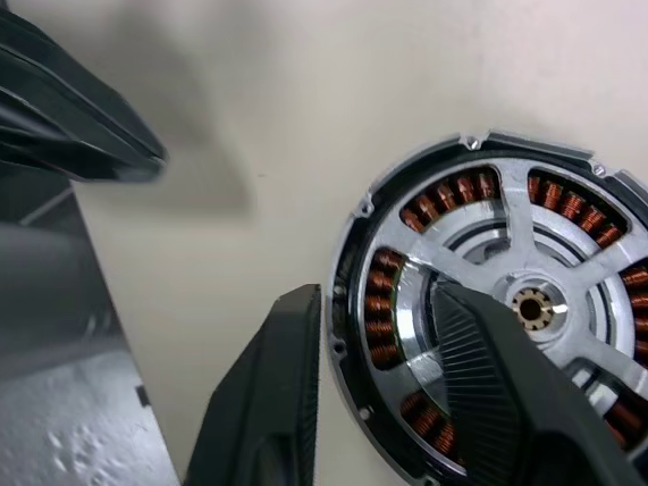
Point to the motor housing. (x=364, y=220)
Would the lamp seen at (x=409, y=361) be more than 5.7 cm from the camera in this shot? This photo doesn't show any lamp.
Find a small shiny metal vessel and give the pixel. I can't tell, because I don't see any small shiny metal vessel.
